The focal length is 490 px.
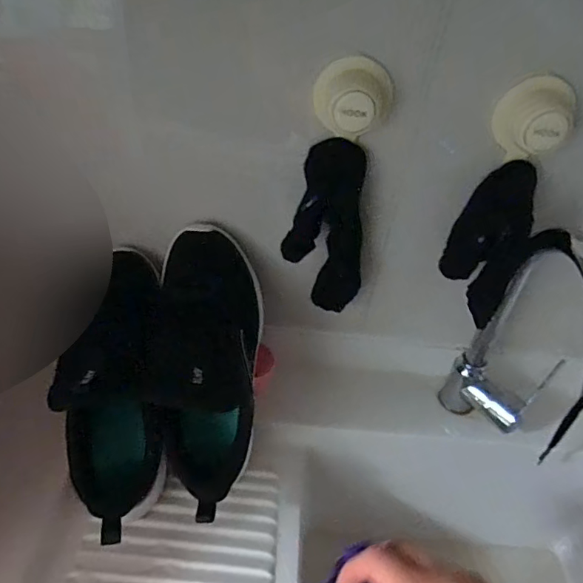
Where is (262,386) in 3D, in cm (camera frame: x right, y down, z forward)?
(-3.6, 11.6, 59.9)

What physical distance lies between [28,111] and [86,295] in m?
0.24

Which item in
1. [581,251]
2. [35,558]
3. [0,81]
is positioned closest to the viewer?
[581,251]

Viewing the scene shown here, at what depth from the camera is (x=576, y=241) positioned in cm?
40.7

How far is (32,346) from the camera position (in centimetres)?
61.3

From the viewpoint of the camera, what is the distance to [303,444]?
613 millimetres

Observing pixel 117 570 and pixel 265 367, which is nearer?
pixel 117 570

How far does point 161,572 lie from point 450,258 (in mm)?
422

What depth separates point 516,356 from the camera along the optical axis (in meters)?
0.67

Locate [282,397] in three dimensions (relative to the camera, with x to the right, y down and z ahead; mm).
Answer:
(-11, 131, 608)

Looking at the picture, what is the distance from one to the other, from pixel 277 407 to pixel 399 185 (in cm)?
30.0

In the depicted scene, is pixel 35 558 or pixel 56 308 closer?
pixel 35 558

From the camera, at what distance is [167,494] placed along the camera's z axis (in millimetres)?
528

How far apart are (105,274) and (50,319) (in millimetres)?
88

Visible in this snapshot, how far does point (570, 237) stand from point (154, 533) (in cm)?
48.0

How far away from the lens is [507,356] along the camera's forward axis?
67.7 centimetres

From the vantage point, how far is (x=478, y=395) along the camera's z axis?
0.59 metres

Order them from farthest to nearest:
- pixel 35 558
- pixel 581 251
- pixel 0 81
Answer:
pixel 0 81
pixel 35 558
pixel 581 251

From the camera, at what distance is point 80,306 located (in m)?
0.64

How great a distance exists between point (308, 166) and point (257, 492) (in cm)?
35.7

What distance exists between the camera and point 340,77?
0.42 meters

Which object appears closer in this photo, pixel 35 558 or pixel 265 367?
pixel 35 558

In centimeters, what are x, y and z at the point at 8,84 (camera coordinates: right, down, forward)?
(-33.8, -24.7, 58.6)
